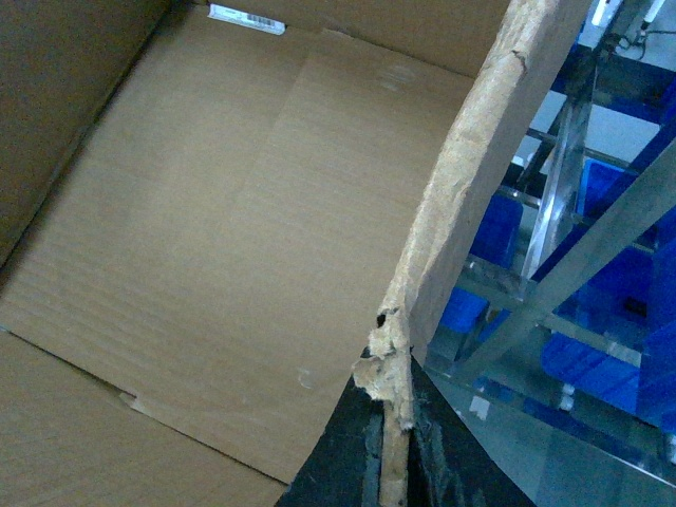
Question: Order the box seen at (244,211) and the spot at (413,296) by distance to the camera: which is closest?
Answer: spot at (413,296)

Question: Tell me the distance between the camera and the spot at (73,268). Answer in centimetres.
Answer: 29.1

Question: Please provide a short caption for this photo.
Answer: Wrist-camera view into a cardboard box

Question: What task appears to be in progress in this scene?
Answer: Possibly packing or unpacking a box

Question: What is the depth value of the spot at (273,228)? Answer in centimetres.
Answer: 28.7

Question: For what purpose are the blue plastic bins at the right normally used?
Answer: They are normally used for storing and carrying items.

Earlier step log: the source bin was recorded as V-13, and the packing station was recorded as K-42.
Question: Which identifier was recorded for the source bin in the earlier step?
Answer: The source bin was recorded as V-13.

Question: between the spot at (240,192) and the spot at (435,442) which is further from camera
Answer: spot at (240,192)

